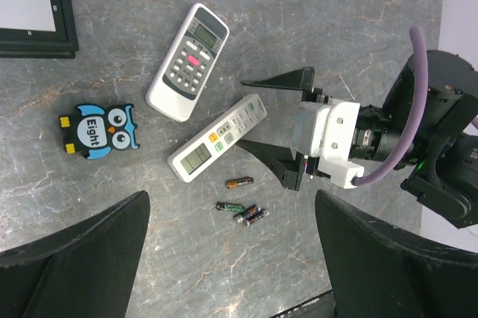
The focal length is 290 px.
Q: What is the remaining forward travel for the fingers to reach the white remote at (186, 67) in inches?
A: 8.1
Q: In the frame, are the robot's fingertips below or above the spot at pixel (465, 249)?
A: above
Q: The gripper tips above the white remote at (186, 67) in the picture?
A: no
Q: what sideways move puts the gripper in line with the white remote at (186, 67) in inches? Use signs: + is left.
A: +2.0
